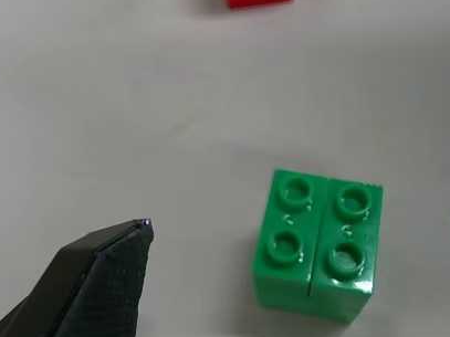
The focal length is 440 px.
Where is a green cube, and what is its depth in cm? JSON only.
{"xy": [317, 241], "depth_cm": 11.8}
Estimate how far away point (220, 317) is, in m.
0.134
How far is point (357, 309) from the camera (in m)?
0.123
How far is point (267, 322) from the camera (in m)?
0.134
